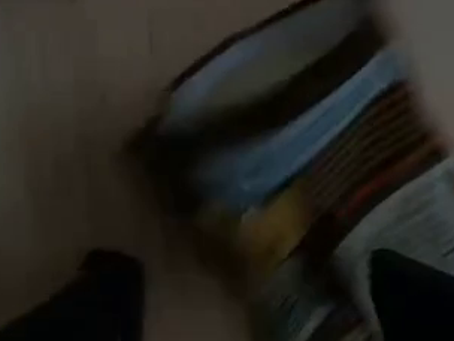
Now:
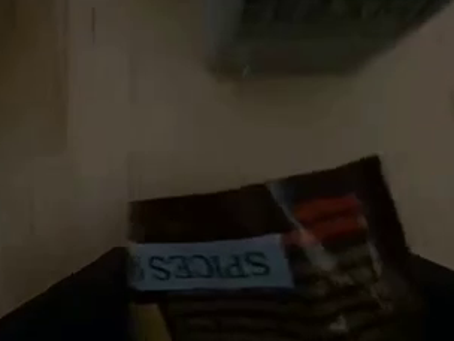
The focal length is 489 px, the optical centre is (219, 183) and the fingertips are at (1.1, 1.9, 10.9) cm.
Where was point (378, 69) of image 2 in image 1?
out of view
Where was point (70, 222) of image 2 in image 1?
[93, 78]
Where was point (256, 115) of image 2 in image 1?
out of view
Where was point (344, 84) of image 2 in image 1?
out of view
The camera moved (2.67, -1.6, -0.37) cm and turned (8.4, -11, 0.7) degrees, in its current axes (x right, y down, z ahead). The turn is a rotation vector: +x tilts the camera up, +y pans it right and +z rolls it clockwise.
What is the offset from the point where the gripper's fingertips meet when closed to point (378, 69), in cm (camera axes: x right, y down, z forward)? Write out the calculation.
Match in image 1: out of view, so can't triangulate
Depth ≈ 12.0 cm
Right of the camera = (x - centre x) · depth / focal length = (378 - 219) · 12.0 / 489 = 3.9 cm
Down from the camera = (y - centre y) · depth / focal length = (69 - 183) · 12.0 / 489 = -2.8 cm
Offset = (right, down, depth) - fingertips = (3.9, -2.8, 12.0) - (1.1, 1.9, 10.9) = (2.8, -4.7, 1.1) cm
Between the fingers? no
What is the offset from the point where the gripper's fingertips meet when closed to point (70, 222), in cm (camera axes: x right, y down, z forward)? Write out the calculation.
Match in image 1: (93, 78)
Lens distortion: small
With the camera's turn undone = (93, 78) rotated by (-8.4, 11, -0.7) degrees = (190, 154)
Disparity in x = 190 - 70 = 120 px
Pixels from centre = 190 - 219 = -29 px
Depth = (focal length · move right - pixels from centre · move ahead) / disparity = (489 · 2.67 - (-29) · (-0.37)) / 120 = (1305.63 - 10.73) / 120 = 1294.9 / 120 = 10.8 cm
Right of the camera = (x - centre x) · depth / focal length = (70 - 219) · 10.8 / 489 = -3.3 cm
Down from the camera = (y - centre y) · depth / focal length = (222 - 183) · 10.8 / 489 = 0.9 cm
Offset = (right, down, depth) - fingertips = (-3.3, 0.9, 10.8) - (1.1, 1.9, 10.9) = (-4.4, -1.0, -0.1) cm
Between the fingers? maybe
